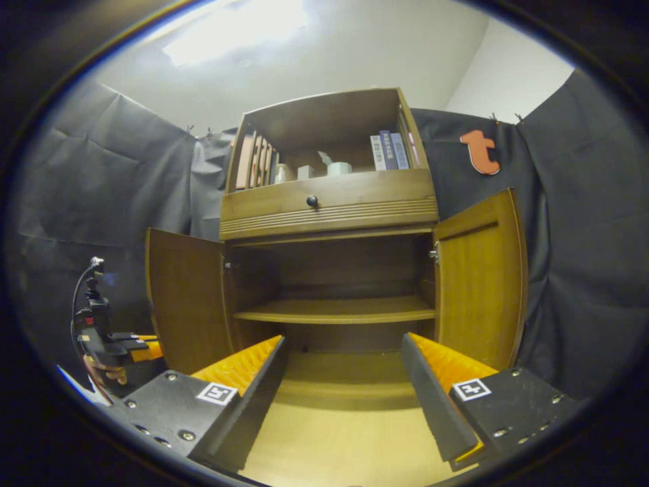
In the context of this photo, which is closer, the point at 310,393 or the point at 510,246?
the point at 510,246

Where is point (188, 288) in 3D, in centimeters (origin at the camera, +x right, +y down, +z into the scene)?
(-31.3, 11.2, 41.6)

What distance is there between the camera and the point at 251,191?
551mm

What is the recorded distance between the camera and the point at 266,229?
520 mm

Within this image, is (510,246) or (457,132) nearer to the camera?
(510,246)

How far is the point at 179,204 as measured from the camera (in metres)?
0.878

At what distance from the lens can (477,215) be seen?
0.230 metres

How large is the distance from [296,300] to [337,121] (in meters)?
0.818

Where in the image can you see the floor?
(341, 439)

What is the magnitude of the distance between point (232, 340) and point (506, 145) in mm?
1492

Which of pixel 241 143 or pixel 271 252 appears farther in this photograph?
pixel 271 252

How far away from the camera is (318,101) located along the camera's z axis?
2.100 ft

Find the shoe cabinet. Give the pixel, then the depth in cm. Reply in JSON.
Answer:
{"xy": [328, 203], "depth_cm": 49.1}

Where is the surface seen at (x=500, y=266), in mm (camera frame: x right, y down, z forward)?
(196, 28, 183)

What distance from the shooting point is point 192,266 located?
43.8 centimetres

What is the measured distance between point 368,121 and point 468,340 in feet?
2.915

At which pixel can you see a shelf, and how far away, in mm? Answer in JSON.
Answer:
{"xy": [334, 310], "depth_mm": 584}

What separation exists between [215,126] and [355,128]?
3.361 ft

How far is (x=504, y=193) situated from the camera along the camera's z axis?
16.2 centimetres

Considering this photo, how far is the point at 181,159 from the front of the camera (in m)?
0.900
